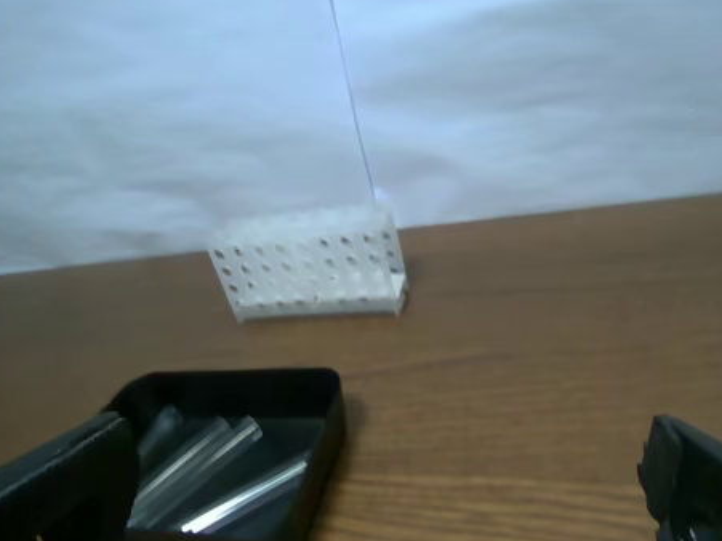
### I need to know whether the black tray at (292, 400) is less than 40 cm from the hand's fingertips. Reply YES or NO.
YES

